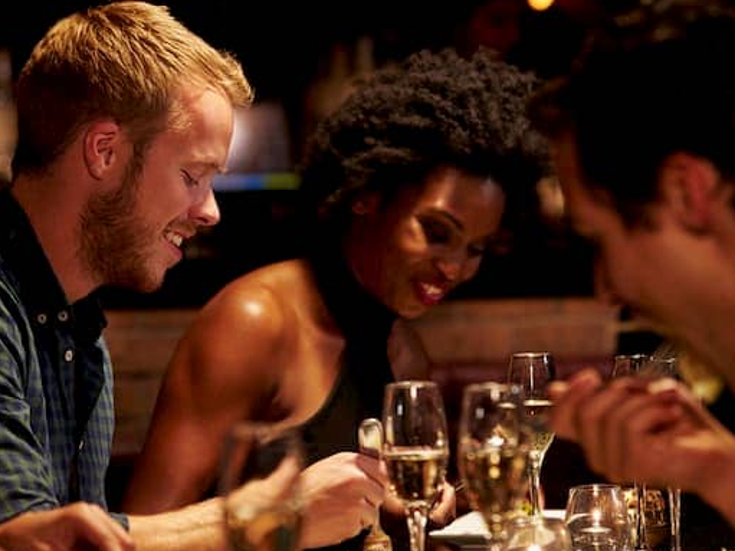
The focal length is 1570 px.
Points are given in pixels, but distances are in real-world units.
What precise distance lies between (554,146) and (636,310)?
0.21 meters

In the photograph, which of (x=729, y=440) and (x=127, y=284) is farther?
(x=127, y=284)

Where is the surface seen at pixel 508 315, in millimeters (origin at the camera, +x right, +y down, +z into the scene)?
(560, 160, 6239)

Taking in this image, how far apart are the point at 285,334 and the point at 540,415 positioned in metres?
0.77

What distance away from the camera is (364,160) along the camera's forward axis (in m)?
3.51

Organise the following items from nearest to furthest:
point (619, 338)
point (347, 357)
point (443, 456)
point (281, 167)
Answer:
point (443, 456), point (347, 357), point (619, 338), point (281, 167)

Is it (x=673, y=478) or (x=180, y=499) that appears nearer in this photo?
(x=673, y=478)

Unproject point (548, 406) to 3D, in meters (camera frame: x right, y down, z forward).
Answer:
(0.30, 0.22, 2.62)

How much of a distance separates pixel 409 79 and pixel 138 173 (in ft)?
3.77

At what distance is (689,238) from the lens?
1.61m

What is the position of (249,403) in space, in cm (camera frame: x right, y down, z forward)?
(-23, 25, 310)

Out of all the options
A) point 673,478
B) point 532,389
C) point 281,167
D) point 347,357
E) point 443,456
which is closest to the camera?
point 673,478

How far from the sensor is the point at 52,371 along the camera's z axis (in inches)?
97.1

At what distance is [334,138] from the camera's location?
12.0ft

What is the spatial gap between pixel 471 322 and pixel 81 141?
3.77 m

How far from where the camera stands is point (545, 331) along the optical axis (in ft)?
20.5

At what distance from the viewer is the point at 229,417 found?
3078 millimetres

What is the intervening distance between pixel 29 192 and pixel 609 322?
404 cm

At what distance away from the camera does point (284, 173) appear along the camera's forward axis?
6.93m

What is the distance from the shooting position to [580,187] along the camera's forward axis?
1.69 m

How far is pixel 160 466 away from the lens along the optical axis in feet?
9.92

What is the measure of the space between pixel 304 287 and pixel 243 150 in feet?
11.8

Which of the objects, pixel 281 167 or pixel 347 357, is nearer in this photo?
pixel 347 357
